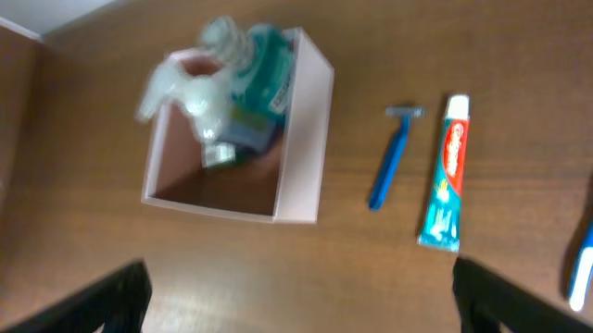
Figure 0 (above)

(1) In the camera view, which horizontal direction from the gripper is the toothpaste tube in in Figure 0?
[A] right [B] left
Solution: [A] right
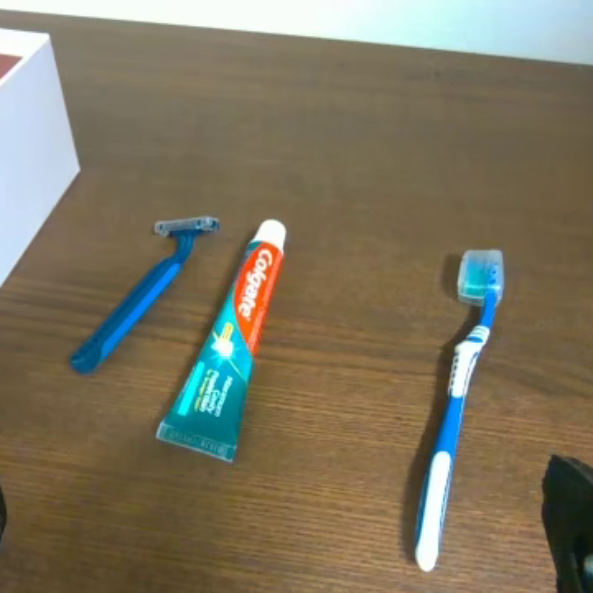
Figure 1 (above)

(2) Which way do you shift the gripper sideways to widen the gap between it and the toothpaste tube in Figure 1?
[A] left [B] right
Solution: [B] right
